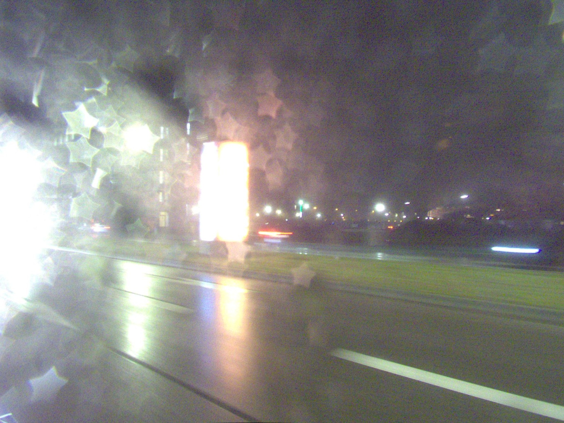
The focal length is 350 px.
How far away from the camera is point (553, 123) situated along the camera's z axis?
17.5 metres

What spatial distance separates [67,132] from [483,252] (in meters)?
77.0

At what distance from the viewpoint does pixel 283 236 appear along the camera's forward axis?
18740 millimetres

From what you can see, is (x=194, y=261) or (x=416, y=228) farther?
(x=416, y=228)

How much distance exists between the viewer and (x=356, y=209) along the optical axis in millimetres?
23516

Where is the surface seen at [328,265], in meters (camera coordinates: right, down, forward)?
(1.27, 1.46, 9.92)

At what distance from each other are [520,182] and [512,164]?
138 cm

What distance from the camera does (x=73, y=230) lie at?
2299 inches

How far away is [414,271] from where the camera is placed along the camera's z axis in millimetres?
8961

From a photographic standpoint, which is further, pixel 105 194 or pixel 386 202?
pixel 105 194

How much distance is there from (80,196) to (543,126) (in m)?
69.9

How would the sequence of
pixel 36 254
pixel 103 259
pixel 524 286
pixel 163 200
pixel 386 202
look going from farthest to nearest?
pixel 163 200 > pixel 386 202 > pixel 36 254 > pixel 103 259 > pixel 524 286

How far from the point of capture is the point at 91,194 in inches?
2461

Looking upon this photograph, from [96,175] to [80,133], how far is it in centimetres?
1131

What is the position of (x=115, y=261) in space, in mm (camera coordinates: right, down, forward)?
(-6027, 1754, 12280)

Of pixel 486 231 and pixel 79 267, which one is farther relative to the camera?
pixel 486 231

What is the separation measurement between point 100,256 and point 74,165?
65.2 m

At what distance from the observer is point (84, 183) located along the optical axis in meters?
64.5

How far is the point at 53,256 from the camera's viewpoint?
13.8m

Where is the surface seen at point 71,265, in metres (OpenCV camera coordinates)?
(-6.90, 1.73, 11.03)

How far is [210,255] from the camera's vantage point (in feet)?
39.2

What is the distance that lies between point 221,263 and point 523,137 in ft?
57.5

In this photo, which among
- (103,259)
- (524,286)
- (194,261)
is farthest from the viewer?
(103,259)
